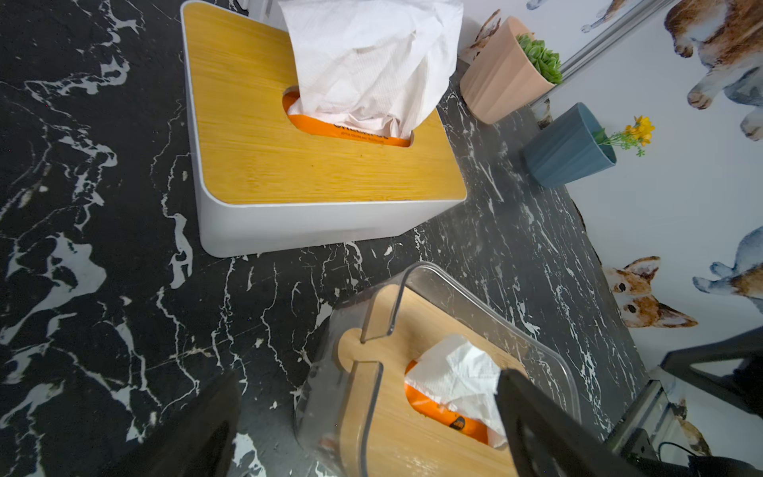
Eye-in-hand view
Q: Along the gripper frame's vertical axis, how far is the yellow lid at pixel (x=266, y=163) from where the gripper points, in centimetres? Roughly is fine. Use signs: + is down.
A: -5
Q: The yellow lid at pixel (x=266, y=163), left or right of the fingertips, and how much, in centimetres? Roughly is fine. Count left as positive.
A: +6
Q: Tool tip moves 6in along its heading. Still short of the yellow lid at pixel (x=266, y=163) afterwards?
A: Nope.
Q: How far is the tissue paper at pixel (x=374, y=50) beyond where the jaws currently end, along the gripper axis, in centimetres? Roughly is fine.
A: 13
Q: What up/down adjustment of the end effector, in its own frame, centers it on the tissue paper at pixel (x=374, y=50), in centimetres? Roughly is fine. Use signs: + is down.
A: -11
